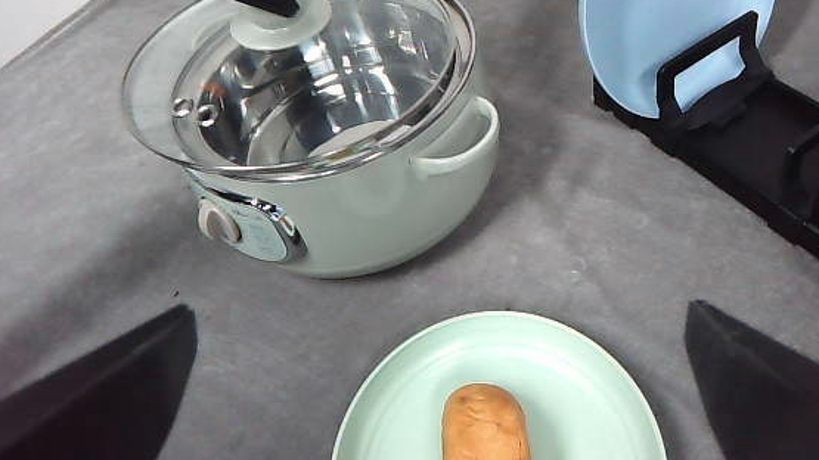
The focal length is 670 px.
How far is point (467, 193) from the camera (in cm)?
49.9
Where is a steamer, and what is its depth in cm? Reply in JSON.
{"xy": [356, 183], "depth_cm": 44.2}
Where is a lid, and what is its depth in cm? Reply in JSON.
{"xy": [312, 71], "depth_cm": 60.8}
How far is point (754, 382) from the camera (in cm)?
9.0
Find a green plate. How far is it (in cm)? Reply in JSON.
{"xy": [576, 404], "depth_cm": 42.9}
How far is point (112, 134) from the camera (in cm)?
71.9
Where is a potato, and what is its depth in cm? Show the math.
Location: (487, 451)
Edge pixels: (443, 456), (528, 449)
Span in the image = sqrt((528 - 443)^2 + (456 - 449)^2) = 85 px
Actual span: about 4.8 cm
Distance from the camera = focal length * actual span / span in the image = 670 * 4.8 / 85 = 37.8 cm
